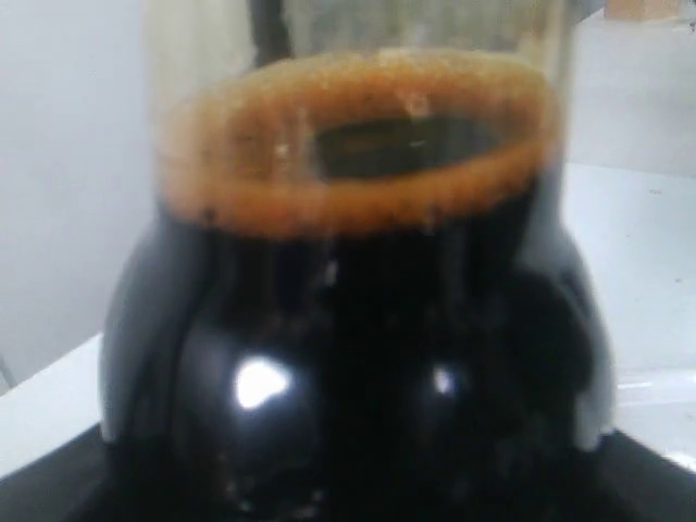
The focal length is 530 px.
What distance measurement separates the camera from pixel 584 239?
1.706 ft

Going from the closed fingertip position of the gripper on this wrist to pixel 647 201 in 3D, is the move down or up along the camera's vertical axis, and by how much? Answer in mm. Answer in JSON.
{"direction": "up", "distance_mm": 69}

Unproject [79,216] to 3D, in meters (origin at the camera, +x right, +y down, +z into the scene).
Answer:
(-0.403, -0.030, 0.817)

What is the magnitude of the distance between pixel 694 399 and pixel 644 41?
0.99 m

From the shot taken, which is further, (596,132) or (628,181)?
(596,132)

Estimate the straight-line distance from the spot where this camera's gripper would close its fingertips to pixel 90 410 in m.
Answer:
0.35

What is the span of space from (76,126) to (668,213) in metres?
0.76

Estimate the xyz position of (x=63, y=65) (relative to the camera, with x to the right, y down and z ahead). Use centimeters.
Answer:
(-38.4, -23.3, 73.7)

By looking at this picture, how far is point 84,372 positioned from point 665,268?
49.7 centimetres

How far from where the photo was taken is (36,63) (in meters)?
0.72

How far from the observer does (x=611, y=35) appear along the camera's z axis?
1189 millimetres

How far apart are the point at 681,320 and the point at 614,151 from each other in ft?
1.05

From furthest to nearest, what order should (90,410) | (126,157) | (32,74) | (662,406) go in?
1. (126,157)
2. (32,74)
3. (90,410)
4. (662,406)

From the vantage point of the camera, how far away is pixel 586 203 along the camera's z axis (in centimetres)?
57.9

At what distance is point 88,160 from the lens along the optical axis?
31.47 inches

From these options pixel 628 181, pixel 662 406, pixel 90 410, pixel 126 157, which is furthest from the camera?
pixel 126 157

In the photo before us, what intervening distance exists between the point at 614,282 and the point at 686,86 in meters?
0.57

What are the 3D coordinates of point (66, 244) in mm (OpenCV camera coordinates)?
(-420, 11, 814)

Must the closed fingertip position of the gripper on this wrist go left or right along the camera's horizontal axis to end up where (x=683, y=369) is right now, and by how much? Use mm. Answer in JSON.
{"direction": "right", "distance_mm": 229}

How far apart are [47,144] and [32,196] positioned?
0.256 feet

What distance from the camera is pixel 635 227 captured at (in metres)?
0.53

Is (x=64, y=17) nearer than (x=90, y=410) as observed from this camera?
No

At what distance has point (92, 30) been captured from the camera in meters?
0.74

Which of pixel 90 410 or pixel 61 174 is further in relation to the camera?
pixel 61 174

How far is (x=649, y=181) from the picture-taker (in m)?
0.61

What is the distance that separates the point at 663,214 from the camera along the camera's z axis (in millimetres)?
543

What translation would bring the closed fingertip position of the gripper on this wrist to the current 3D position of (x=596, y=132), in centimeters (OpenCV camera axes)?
(33.8, -17.4, 61.3)
